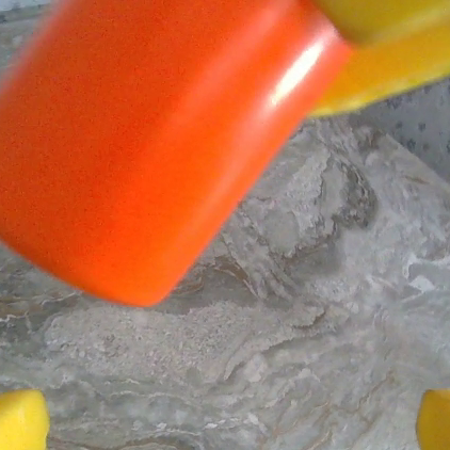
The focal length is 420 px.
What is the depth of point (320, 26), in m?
0.071
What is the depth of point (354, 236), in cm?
44.6
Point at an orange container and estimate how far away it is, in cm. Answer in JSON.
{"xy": [115, 149], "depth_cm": 7.1}
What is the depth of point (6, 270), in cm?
28.4
